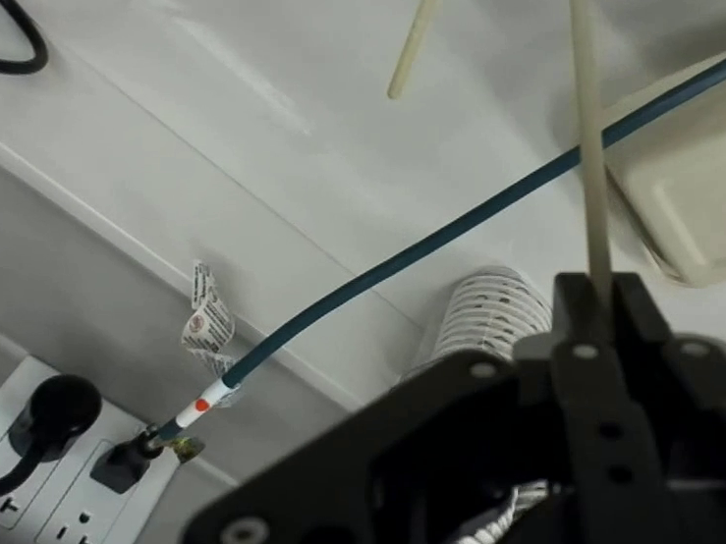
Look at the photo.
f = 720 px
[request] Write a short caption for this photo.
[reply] A robot gripper holds a thin pale stick above a white surface crossed by a dark teal cable.
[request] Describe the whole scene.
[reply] A black gripper reaches in from the lower right, holding a thin pale stick over a glossy white surface. A dark teal cable runs diagonally across the view to a power outlet on a grey wall, with a twisted printed tag near its plug end. Another pale stick, a ribbed white object and a cream-coloured container are also in view.
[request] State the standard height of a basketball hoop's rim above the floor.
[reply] A standard basketball rim is 10 feet, or about 3.05 metres, above the floor.
[request] please estimate depth for the counter located at (380, 135)
In inches, please. Roughly is fine. Number only.
[reply] 21
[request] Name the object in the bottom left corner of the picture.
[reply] A white electrical outlet with plugs in it
[request] How far into the scene is the wall located at (27, 283), counting from the camera, in inches? Roughly is fine. Number only.
[reply] 20
